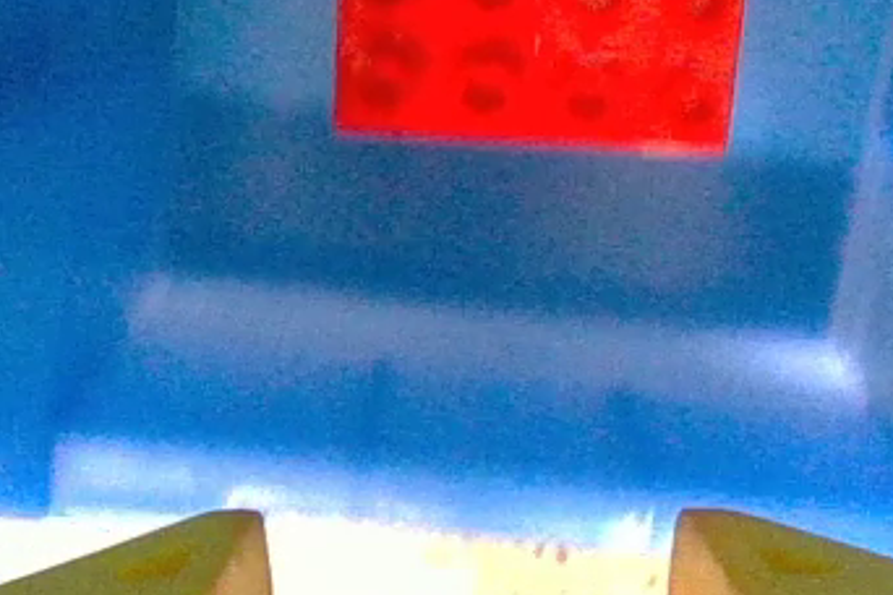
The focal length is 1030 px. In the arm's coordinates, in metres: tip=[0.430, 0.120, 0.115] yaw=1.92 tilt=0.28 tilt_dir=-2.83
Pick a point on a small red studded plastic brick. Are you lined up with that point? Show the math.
Small red studded plastic brick: pixel (471, 40)
Spot straight below the gripper: (461, 275)
Offset right in the image ≈ 0.002 m
Offset up in the image ≈ 0.044 m
Image right, in the arm's axes = (cos(yaw), sin(yaw)) = (cos(1.92), sin(1.92)) = (-0.342, 0.940)
Image up, in the arm's axes = (-sin(yaw), cos(yaw)) = (-0.940, -0.342)
Move = offset right × image right + offset up × image up = 0.002 × (-0.342, 0.940) + 0.044 × (-0.940, -0.342) = (-0.042, -0.013) m
New position = tip + move = (0.430, 0.120) + (-0.042, -0.013) = (0.388, 0.107) m
Distance to move = √((-0.042)² + (-0.013)²) = 0.044 m
Lined up (within 0.02 m)? 0.044 ≥ 0.02, so no
